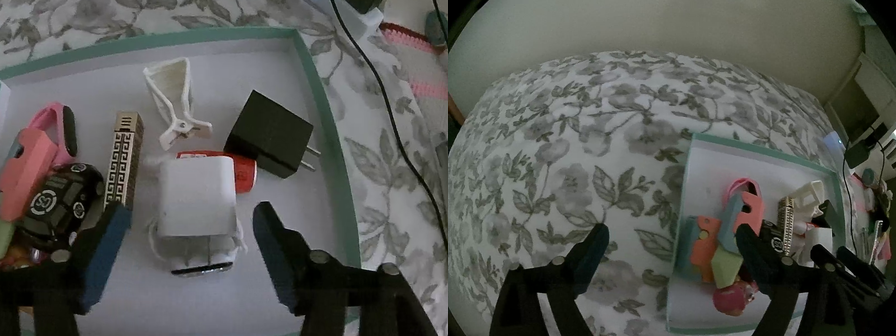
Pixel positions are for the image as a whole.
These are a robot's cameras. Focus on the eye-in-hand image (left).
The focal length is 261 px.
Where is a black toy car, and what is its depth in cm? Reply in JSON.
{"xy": [60, 203], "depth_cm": 13.7}
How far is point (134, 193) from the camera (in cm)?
18.1
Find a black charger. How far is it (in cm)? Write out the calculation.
Position in the image: (271, 133)
Endpoints: (263, 169), (291, 112)
Span in the image = sqrt((291 - 263)^2 + (169 - 112)^2) = 64 px
True span ≈ 4.3 cm
Distance = focal length * true span / span in the image = 261 * 4.3 / 64 = 17.5 cm
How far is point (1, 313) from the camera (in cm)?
4.6
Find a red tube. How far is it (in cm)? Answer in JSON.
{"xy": [242, 169], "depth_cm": 16.3}
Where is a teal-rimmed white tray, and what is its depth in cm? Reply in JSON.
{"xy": [327, 115], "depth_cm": 17.1}
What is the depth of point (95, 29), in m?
0.246
